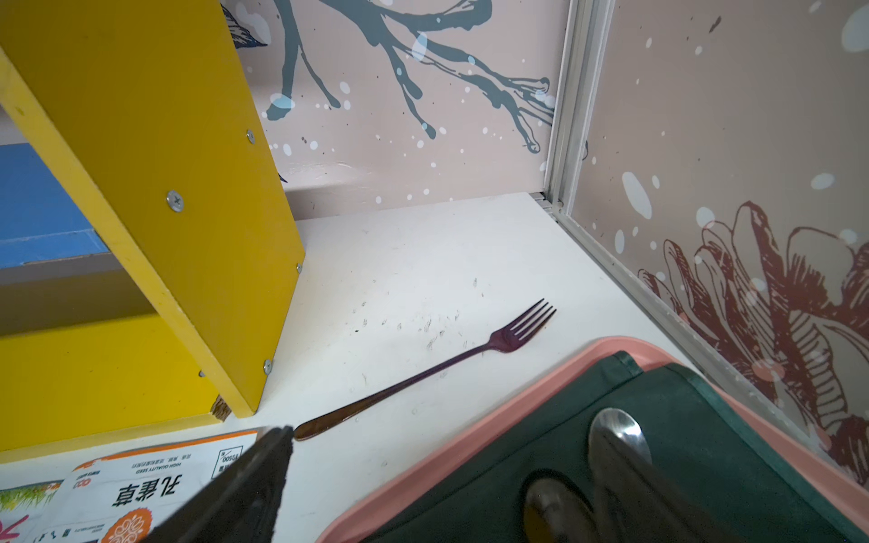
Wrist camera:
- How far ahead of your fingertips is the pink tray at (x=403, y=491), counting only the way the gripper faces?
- approx. 3.9 centimeters
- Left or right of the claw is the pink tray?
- left
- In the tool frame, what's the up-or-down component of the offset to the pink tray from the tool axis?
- down by 9.4 centimeters
